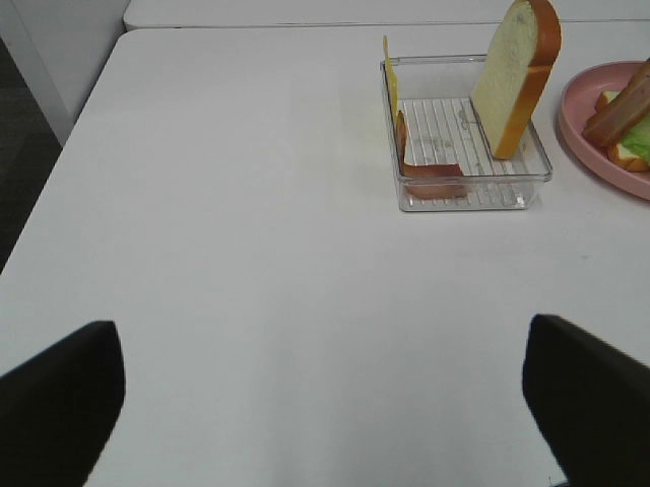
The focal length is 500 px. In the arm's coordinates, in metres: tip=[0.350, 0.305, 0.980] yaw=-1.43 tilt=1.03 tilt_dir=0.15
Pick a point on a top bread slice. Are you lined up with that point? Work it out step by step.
Top bread slice: pixel (526, 41)
Where the gripper would land if lowered vertically: below the image
Offset right in the image ≈ 0.182 m
Offset up in the image ≈ 0.351 m
Image right, in the arm's axes = (cos(yaw), sin(yaw)) = (cos(-1.43), sin(-1.43)) = (0.140, -0.990)
Image up, in the arm's axes = (-sin(yaw), cos(yaw)) = (0.990, 0.140)
Move = offset right × image right + offset up × image up = 0.182 × (0.140, -0.990) + 0.351 × (0.990, 0.140) = (0.373, -0.131) m
New position = tip + move = (0.350, 0.305) + (0.373, -0.131) = (0.723, 0.174) m
Distance to move = √(0.373² + (-0.131)²) = 0.395 m
Lined up (within 0.02 m)? 0.395 ≥ 0.02, so no
